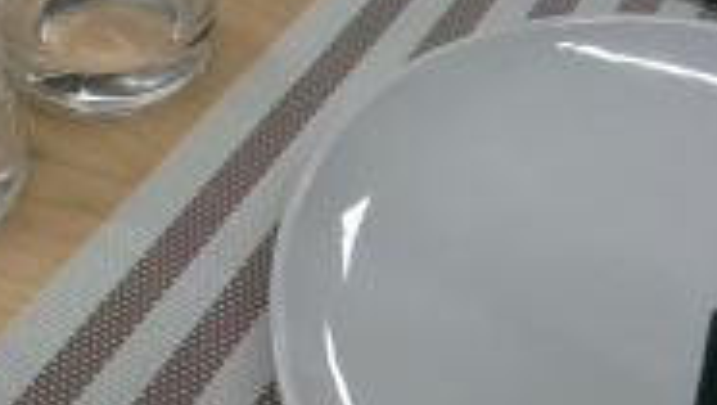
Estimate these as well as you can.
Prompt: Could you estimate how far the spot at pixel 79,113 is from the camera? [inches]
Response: About 9.1 inches.

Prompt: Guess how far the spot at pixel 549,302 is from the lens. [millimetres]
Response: About 208 millimetres.

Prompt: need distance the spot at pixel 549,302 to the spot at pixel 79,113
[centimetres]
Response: Roughly 13.6 centimetres in a straight line.

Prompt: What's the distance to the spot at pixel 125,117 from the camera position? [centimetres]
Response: The spot at pixel 125,117 sits about 23.5 centimetres away.

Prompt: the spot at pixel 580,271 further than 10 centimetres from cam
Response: yep

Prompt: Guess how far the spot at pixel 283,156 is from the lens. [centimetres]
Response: Roughly 23.2 centimetres from the viewpoint.

